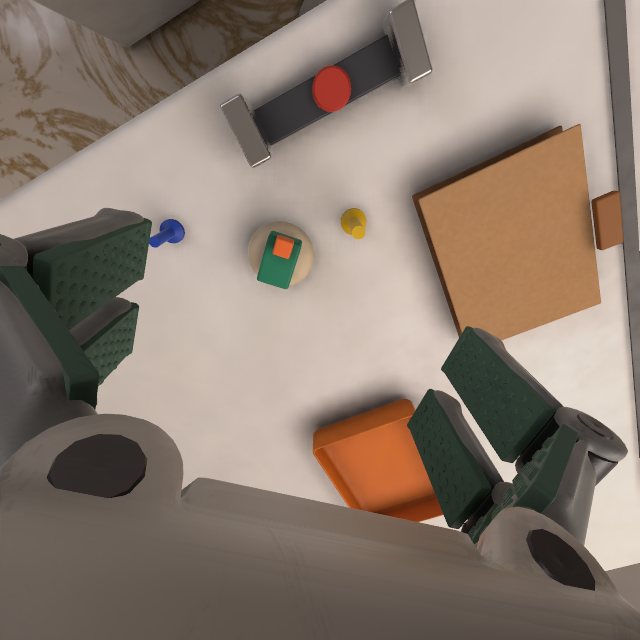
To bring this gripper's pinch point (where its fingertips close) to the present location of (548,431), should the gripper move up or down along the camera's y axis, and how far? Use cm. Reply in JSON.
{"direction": "down", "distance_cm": 2.2}

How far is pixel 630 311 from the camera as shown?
39.7cm

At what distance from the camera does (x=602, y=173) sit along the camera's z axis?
1.099 feet

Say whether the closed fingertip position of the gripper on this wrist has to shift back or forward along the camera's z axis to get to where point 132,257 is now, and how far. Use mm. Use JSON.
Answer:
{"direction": "back", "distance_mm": 28}

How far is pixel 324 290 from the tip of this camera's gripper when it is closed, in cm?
26.1

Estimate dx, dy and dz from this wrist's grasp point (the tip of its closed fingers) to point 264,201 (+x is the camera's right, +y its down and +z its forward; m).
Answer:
(-0.047, -0.123, 0.215)

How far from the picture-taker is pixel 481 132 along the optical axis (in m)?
0.318

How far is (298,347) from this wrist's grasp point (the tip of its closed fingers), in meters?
0.292

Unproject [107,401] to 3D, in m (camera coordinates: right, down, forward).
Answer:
(-0.276, 0.106, 0.454)

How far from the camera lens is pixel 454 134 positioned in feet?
1.046

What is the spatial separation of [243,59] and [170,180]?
0.123 m

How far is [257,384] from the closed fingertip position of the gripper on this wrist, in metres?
0.332

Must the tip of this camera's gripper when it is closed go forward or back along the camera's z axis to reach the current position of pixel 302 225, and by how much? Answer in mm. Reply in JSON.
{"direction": "forward", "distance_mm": 226}

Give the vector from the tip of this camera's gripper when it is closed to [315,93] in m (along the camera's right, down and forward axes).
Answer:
(0.004, -0.192, 0.157)

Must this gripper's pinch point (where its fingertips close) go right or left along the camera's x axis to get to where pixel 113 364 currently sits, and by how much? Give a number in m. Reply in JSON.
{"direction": "left", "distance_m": 0.060}

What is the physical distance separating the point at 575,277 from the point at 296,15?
1.058 meters

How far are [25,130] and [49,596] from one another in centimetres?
151.4

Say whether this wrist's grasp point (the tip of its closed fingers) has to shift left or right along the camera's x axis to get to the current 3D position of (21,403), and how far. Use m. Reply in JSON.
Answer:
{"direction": "left", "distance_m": 0.029}

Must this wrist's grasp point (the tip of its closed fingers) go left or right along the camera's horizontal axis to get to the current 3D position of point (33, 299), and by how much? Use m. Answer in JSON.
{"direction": "left", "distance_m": 0.038}

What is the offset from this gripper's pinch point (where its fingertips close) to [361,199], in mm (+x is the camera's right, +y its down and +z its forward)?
(48, -125, 215)
